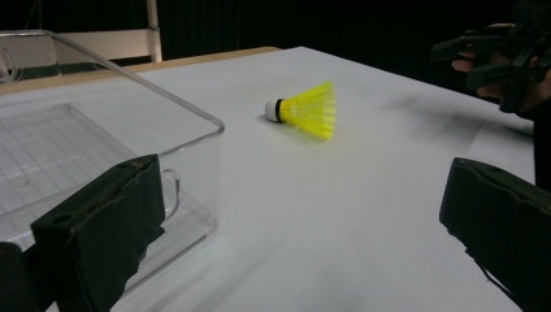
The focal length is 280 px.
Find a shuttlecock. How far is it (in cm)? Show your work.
Position in the image: (304, 111)
Edges: (265, 110), (334, 110)
Size in pixels = 334 - 265 = 69 px
Physical size ≈ 8.1 cm
Depth = focal length · physical size / size in pixels = 280 · 8.1 / 69 = 32.9 cm
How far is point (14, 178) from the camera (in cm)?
21.0
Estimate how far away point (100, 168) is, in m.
0.232
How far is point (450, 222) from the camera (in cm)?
8.5
